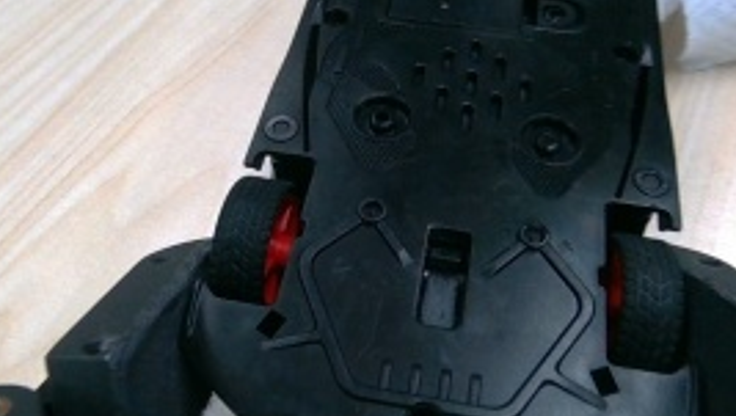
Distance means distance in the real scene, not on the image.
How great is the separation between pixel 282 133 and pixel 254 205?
12 millimetres

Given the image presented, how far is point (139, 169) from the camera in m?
0.14

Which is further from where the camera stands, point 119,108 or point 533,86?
point 119,108

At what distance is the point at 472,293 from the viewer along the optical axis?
0.247ft

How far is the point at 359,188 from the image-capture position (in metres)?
0.08

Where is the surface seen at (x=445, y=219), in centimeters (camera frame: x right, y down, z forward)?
(1.0, 0.2, 8.0)

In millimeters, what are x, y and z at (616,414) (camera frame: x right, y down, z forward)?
(29, 25, 69)

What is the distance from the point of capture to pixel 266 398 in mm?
69

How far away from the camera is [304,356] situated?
0.07 m

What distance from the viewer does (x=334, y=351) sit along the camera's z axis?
2.81 inches

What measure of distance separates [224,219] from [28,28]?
14.1cm

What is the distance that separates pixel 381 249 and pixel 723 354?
43 mm

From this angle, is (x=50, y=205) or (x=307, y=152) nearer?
(x=307, y=152)

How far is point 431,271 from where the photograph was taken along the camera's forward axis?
7.8cm

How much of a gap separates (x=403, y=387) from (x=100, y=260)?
88 millimetres

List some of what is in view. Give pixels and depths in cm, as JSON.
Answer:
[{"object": "black toy car", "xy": [464, 114], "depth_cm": 9.0}]

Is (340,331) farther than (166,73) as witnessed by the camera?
No

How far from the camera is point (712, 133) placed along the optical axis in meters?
0.13
